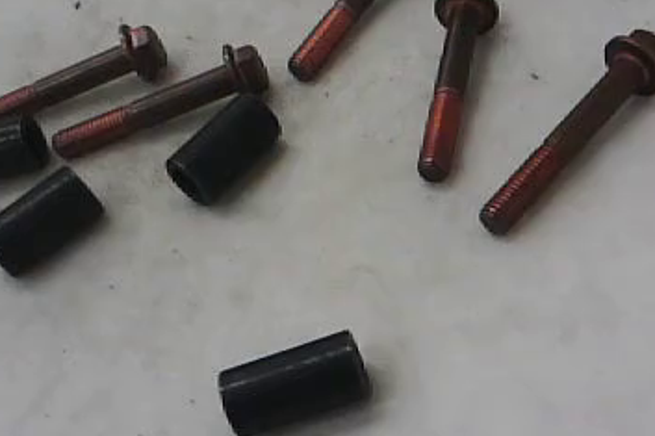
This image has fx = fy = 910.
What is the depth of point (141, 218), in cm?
28.7
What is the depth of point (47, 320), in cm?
27.0
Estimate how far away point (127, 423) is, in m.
0.243
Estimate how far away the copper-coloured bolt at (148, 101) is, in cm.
30.9
